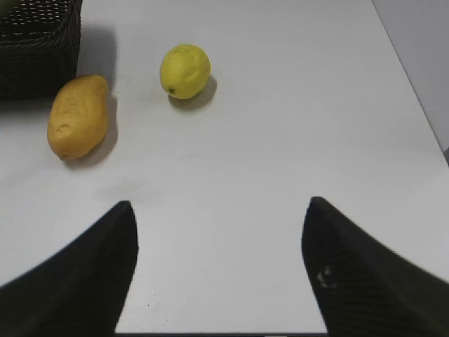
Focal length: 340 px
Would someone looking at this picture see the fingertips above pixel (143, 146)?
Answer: no
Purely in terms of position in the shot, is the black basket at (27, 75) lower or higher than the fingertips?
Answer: higher
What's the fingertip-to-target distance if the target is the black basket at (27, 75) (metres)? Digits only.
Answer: 0.432
